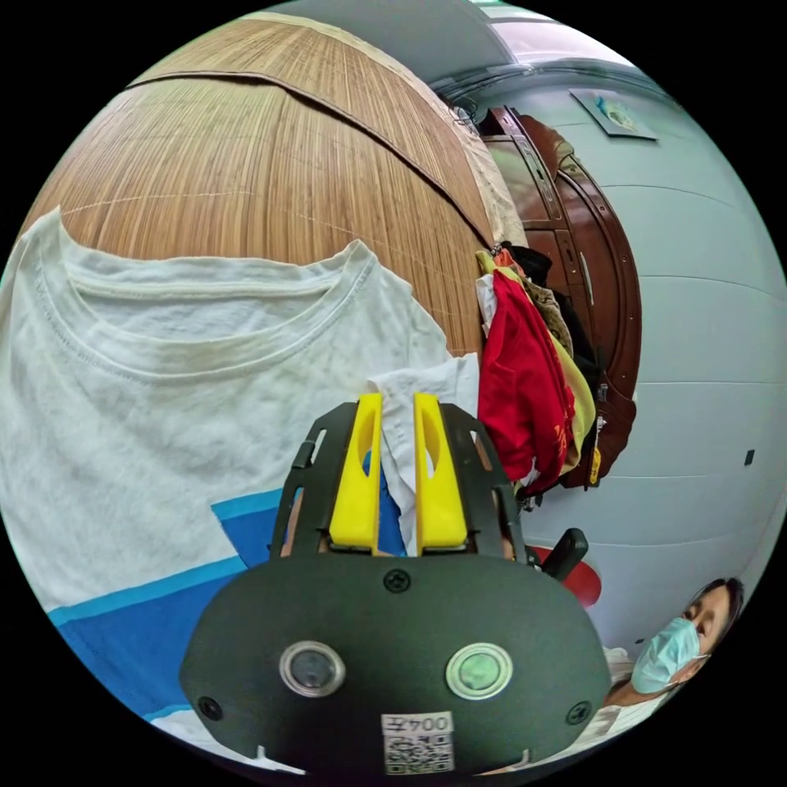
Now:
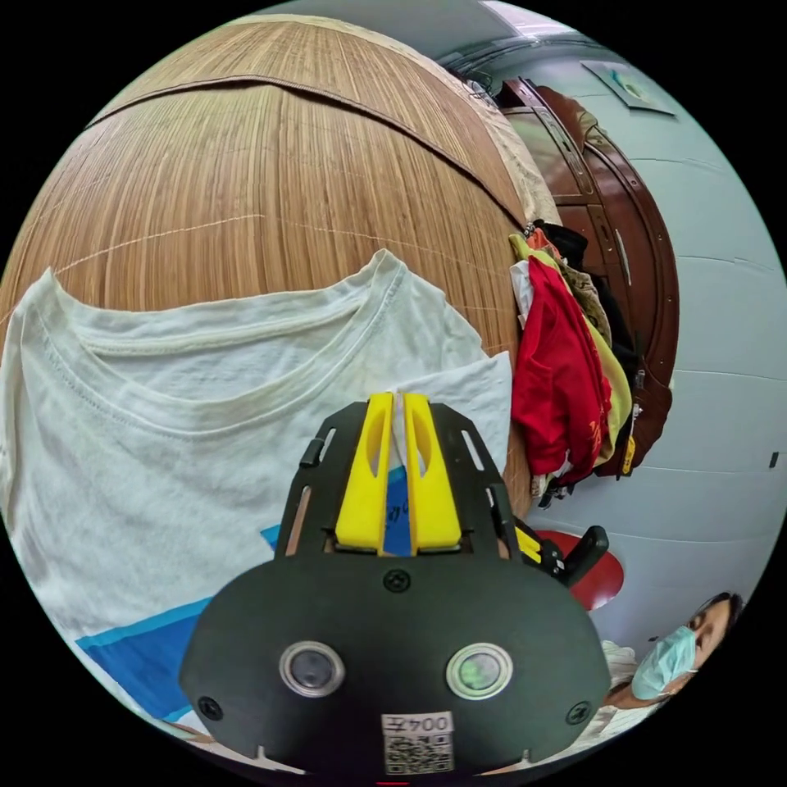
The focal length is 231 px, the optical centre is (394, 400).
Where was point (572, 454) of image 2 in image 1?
[539, 461]
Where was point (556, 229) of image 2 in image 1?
[522, 251]
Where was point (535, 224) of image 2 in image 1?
[502, 245]
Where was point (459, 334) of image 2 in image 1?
[425, 330]
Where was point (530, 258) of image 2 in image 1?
[495, 272]
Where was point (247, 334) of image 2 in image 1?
[222, 293]
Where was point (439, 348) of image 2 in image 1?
[407, 339]
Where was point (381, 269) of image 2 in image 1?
[353, 257]
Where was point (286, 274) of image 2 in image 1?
[266, 248]
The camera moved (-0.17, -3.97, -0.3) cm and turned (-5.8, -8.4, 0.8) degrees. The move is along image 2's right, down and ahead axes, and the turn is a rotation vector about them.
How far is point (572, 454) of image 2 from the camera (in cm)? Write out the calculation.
In image 1: (539, 461)
Lens distortion: too large to triangulate
Depth by eye ≈ 51.6 cm
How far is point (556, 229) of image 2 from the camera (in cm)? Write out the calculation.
In image 1: (522, 251)
Lens distortion: too large to triangulate
Depth by eye ≈ 59.1 cm
